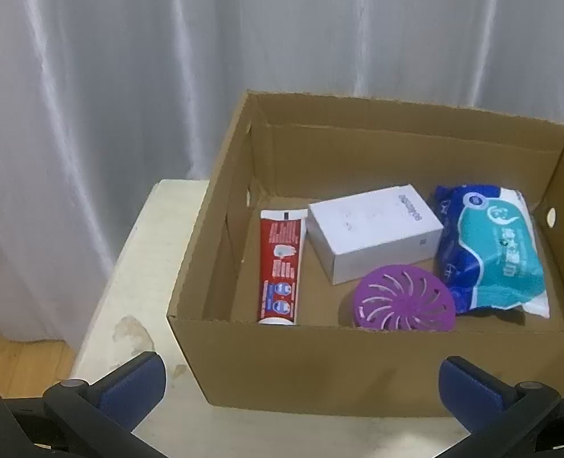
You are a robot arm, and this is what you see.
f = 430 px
Taking 680 millimeters as the threshold, is point <260, 260> beyond it from the camera? Answer in JSON.
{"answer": false}
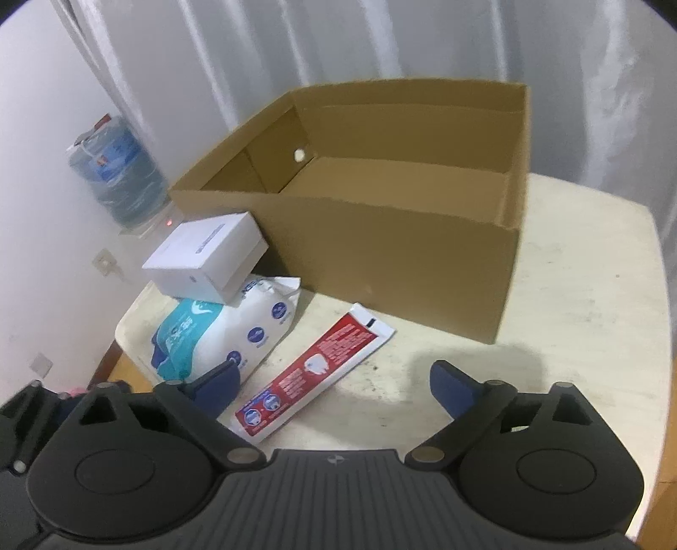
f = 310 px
Taking 540 millimeters as the threshold, is point <386, 315> beyond it from the camera? Answer in JSON.
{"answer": false}
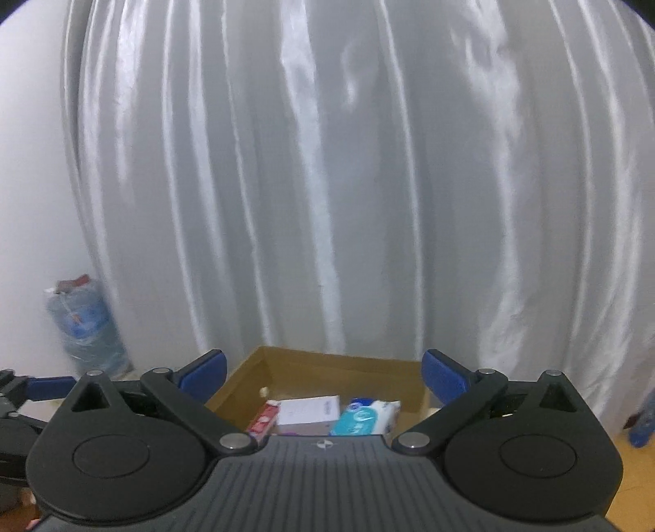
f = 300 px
Taking 1000 millimeters as the threshold, is point <269, 257> beyond it from the camera? Answer in JSON.
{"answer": false}
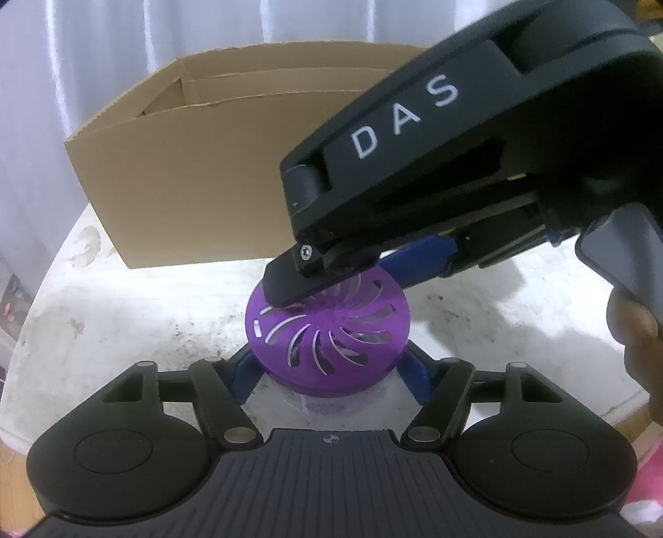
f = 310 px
Taking 230 millimeters as the threshold, is point <259, 348> beyond it from the camera? Answer in JSON.
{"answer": false}
